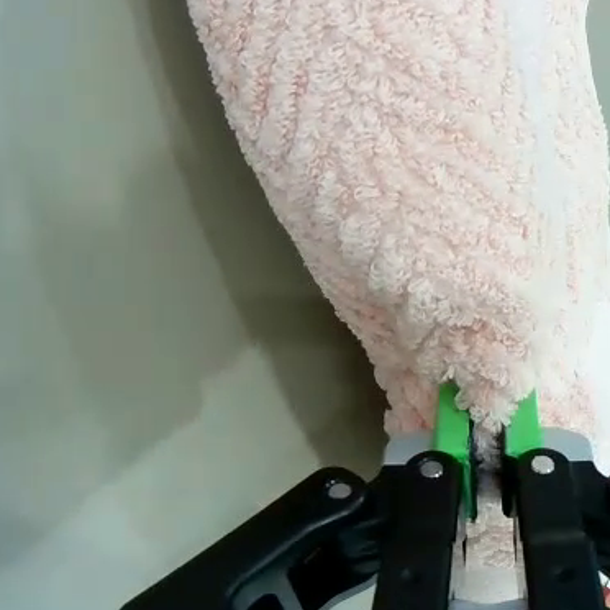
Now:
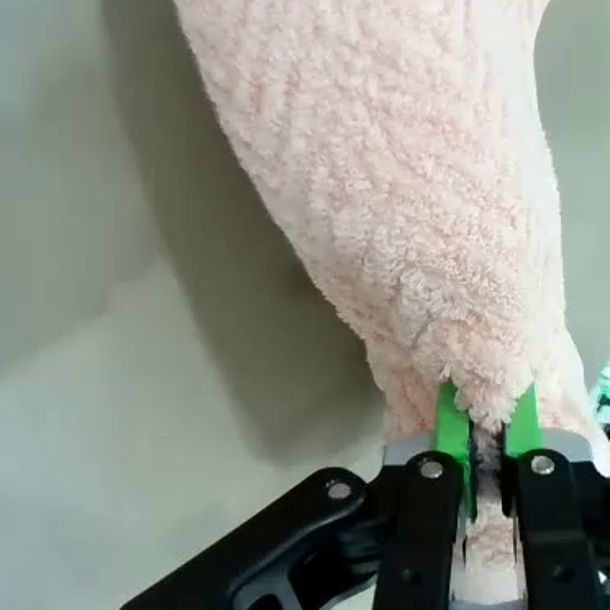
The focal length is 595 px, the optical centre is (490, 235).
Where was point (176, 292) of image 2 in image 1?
out of view
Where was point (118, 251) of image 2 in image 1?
out of view
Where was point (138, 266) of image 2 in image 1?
out of view
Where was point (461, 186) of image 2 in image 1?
moved
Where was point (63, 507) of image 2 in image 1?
out of view
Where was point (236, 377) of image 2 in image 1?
out of view
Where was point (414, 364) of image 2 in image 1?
moved
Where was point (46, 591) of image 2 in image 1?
out of view
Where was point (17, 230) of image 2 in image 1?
out of view
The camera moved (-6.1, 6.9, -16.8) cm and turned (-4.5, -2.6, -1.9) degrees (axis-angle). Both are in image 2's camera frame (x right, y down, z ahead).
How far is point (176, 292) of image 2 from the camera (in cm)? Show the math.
Match in image 1: out of view, so can't triangulate
Depth ≈ 17.0 cm
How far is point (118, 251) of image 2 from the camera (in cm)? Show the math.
Match in image 1: out of view, so can't triangulate
Depth ≈ 15.1 cm
